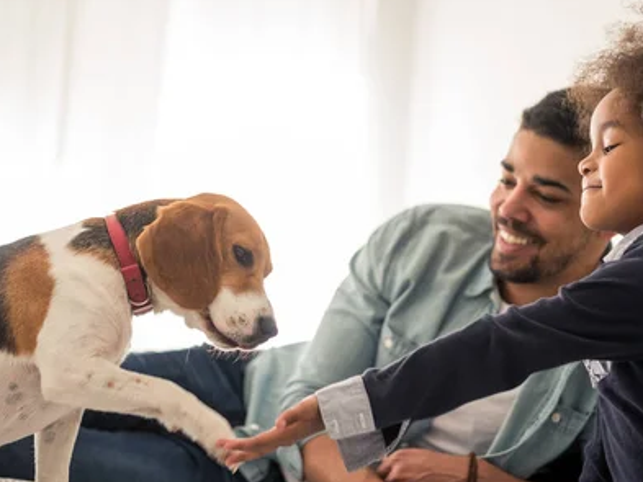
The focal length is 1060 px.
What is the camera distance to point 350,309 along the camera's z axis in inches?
88.9

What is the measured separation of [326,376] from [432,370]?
886 millimetres

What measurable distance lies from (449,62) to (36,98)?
1.37 metres

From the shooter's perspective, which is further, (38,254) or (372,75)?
(372,75)

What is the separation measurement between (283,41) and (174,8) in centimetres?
37

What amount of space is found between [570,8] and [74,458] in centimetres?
192

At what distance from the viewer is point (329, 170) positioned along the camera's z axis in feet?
11.4

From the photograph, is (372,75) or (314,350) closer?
(314,350)

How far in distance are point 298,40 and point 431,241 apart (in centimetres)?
136

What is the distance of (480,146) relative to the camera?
3.43 meters

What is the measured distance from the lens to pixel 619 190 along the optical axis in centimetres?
142

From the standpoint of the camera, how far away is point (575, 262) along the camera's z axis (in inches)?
87.8

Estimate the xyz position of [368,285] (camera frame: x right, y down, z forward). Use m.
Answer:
(0.10, 0.10, 2.30)

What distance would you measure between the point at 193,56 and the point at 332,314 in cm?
135

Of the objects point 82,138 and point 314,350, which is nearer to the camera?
point 314,350

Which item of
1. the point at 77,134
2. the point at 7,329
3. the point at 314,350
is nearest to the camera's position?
the point at 7,329

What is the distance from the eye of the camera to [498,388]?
1.27 metres

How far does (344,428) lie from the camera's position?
128cm

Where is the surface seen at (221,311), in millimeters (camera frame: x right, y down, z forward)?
(-128, 90, 1359)

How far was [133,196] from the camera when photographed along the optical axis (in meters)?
3.13

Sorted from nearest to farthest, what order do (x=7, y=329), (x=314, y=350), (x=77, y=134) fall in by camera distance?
(x=7, y=329) → (x=314, y=350) → (x=77, y=134)

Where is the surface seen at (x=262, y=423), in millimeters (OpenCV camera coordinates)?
(-128, 397, 2288)

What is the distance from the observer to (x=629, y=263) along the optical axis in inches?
51.7
